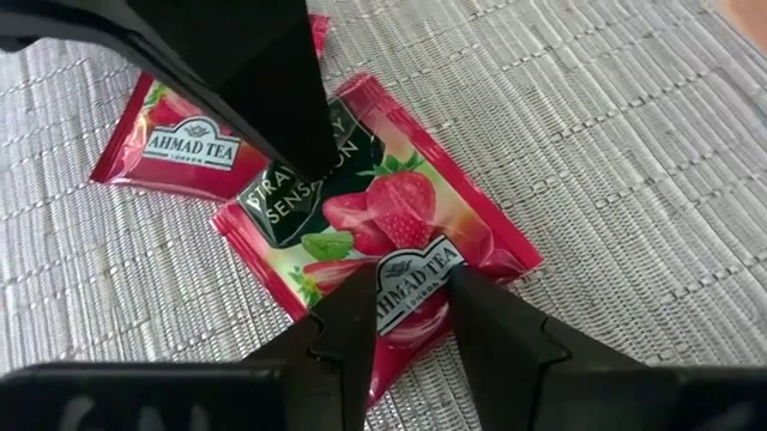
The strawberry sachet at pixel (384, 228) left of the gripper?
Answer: yes
